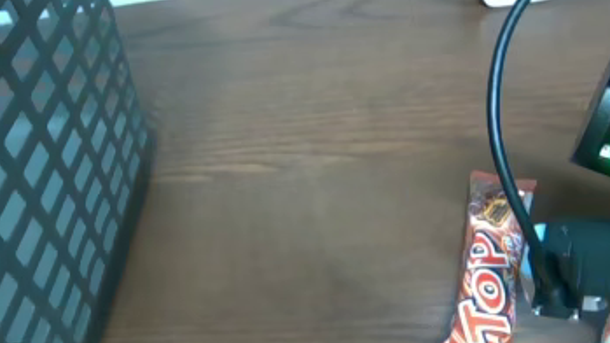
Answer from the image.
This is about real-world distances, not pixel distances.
the spot at (460, 329) ↔ the spot at (472, 140) distance ... 20.0 centimeters
the spot at (42, 91) ↔ the spot at (243, 284) distance ... 20.4 centimeters
the spot at (107, 154) ↔ the spot at (416, 149) distance ... 26.3 centimeters
distance from camera to the spot at (107, 154) ... 40.9 centimeters
range to the spot at (243, 284) ... 43.8 centimeters
farther one between the spot at (460, 329) and the spot at (472, 140) ... the spot at (472, 140)
